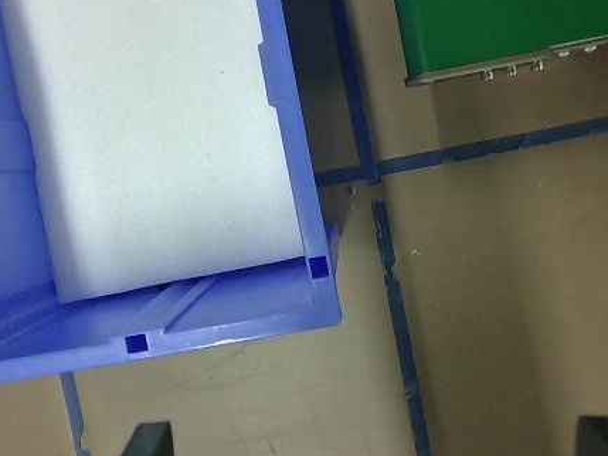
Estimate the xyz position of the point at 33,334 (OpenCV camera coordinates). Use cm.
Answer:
(-15.4, 6.1, 38.1)

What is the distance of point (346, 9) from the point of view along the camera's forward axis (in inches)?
16.98

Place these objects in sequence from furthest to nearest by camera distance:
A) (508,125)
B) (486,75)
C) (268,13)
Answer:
(508,125) > (486,75) > (268,13)

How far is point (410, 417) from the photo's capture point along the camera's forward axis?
0.46 m

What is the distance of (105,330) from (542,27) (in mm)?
291

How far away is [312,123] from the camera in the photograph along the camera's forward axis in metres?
0.44

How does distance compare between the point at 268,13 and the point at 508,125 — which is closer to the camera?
the point at 268,13

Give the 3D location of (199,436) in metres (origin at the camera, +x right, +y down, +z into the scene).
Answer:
(-0.075, 0.150, 0.480)

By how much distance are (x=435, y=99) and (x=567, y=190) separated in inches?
4.21

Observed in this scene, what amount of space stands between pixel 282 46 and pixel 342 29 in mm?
137

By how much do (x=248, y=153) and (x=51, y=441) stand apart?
263 mm

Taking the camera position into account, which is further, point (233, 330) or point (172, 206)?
point (172, 206)

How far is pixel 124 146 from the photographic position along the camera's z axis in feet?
1.38

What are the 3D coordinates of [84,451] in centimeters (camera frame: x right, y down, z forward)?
(-16.0, 16.2, 48.9)

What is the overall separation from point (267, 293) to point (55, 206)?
0.520 feet

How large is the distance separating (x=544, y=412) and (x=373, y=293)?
144 mm

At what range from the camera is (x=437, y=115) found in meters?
0.43

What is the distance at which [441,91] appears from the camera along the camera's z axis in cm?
43.3

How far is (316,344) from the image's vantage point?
463 millimetres

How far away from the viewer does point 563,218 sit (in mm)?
436

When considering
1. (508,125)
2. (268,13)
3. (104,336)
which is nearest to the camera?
(268,13)

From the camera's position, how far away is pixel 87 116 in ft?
1.37
